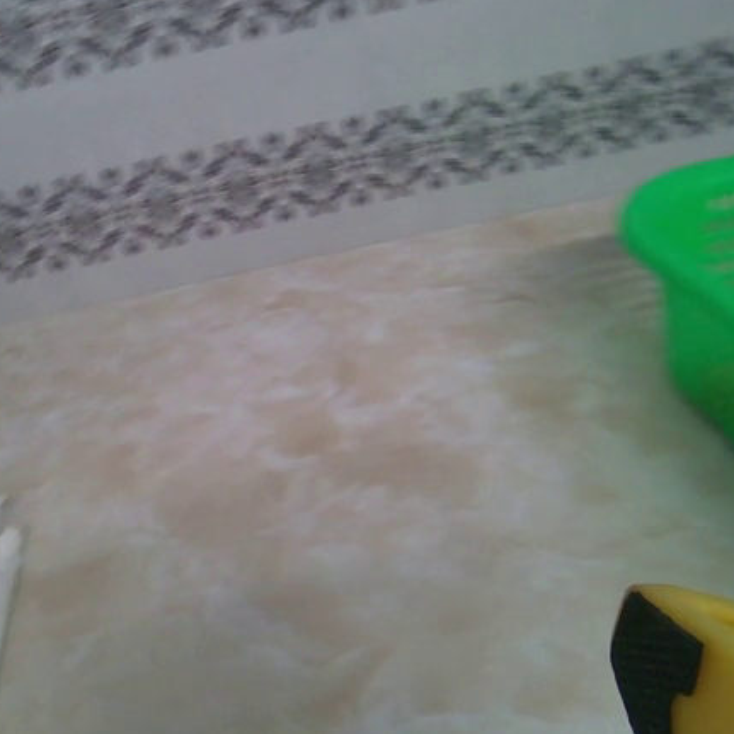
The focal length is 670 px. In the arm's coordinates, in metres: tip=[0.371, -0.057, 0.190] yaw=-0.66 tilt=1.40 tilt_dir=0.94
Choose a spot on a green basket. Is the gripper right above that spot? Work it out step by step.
Green basket: pixel (733, 230)
Going straight down, the gripper lands: below the picture
Gap right in the picture: about 0.226 m
Gap up in the picture: about 0.276 m
Picture right, in the arm's axes = (cos(yaw), sin(yaw)) = (cos(-0.66), sin(-0.66)) = (0.790, -0.613)
Picture up, in the arm's axes = (-sin(yaw), cos(yaw)) = (0.613, 0.790)
Move = gap right * picture right + gap up * picture up = 0.226 * (0.790, -0.613) + 0.276 * (0.613, 0.790) = (0.348, 0.080) m
Goal = tip + move = (0.371, -0.057) + (0.348, 0.080) = (0.719, 0.023) m
Distance to move = sqrt(0.348^2 + 0.080^2) = 0.357 m
Lined up (within 0.02 m)? 0.357 >= 0.02, so no
